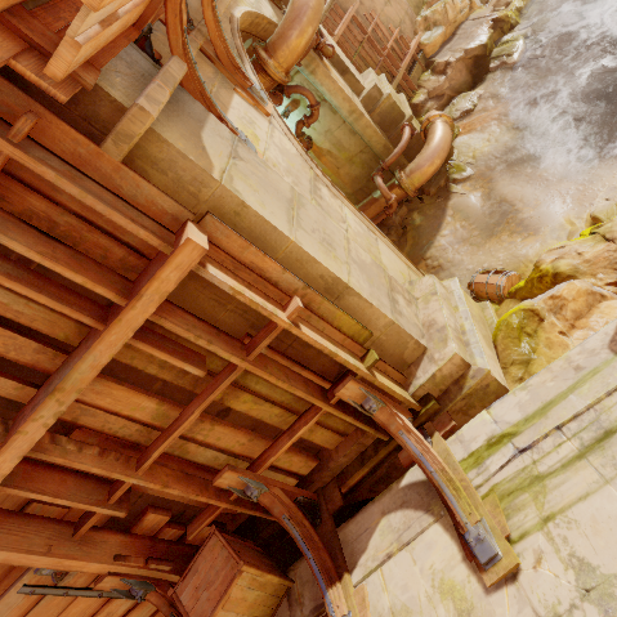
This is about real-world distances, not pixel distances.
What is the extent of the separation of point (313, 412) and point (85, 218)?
2.22m

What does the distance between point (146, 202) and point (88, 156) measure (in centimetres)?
36

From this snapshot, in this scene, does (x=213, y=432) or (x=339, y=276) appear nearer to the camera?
(x=339, y=276)

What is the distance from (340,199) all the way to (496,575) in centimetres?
369

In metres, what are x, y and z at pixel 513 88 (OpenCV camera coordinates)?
(5.01, -5.39, 9.33)

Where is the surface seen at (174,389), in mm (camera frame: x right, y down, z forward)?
(-1029, 624, 3399)

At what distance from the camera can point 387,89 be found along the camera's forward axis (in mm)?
8404

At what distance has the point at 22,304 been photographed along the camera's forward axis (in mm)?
2642

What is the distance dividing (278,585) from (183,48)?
13.9ft

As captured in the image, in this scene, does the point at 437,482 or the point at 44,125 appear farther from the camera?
the point at 437,482

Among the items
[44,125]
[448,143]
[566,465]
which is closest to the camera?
[44,125]

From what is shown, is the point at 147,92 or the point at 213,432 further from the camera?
the point at 213,432

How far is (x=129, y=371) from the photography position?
10.5ft

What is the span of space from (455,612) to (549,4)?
13.9 m

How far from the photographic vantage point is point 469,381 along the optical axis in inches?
146

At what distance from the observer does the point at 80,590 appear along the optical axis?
12.2 feet

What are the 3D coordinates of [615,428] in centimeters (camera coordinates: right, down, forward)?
(231, 90, 293)

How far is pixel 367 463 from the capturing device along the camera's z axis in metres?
3.91

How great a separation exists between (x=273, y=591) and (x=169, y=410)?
5.90 ft

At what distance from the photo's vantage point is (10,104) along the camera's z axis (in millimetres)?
2091

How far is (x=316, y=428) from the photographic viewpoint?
12.8 ft

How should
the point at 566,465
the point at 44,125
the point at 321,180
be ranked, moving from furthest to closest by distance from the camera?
the point at 321,180 > the point at 566,465 > the point at 44,125

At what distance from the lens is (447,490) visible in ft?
10.7
